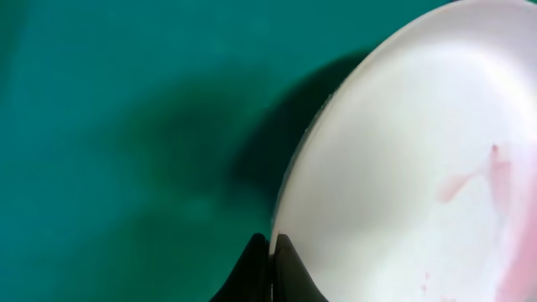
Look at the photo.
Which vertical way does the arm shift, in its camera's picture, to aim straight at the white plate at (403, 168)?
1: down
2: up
2
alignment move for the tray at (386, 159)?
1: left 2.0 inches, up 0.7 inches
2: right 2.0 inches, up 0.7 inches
2
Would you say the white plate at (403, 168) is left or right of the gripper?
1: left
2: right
2
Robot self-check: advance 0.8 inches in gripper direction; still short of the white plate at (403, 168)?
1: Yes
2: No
1
